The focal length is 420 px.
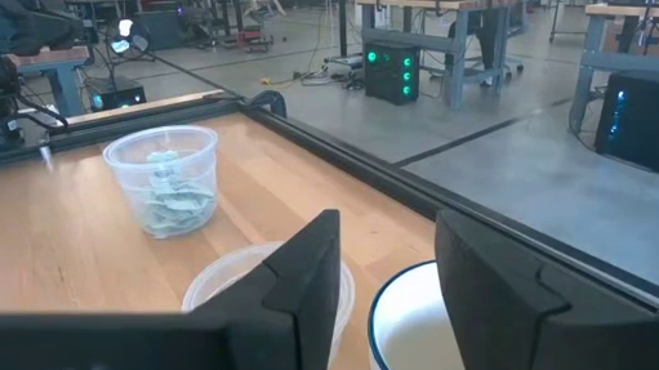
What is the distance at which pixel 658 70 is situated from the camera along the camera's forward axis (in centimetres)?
239.3

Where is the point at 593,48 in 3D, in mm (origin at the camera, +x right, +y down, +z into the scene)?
(1764, -910, 2658)

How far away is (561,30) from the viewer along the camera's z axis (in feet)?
13.36

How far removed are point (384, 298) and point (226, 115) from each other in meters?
0.67

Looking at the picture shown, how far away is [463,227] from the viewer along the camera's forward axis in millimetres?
90

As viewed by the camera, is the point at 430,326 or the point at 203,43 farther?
the point at 203,43

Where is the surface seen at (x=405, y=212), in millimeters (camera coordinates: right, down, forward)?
(81, 28, 439)

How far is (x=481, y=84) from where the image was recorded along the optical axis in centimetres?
406.6

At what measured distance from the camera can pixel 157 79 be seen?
412.9 cm

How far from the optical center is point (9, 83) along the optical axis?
1.953 feet

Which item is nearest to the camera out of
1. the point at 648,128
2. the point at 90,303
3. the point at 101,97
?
the point at 90,303

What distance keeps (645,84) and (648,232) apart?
1.04 m

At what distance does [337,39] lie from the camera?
4717mm

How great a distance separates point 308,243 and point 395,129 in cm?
314.5

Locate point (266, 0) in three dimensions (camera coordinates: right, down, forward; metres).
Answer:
(-0.718, -2.106, 4.685)

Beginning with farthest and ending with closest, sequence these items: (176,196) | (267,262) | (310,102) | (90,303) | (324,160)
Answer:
(310,102)
(324,160)
(176,196)
(90,303)
(267,262)

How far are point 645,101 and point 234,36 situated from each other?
4255mm

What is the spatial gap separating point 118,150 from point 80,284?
131mm

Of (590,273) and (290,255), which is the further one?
(590,273)

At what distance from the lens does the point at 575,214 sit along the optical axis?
1.98 meters

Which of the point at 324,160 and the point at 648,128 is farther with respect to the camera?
the point at 648,128

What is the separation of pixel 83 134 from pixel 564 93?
4.00m

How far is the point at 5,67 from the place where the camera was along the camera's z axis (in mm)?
584
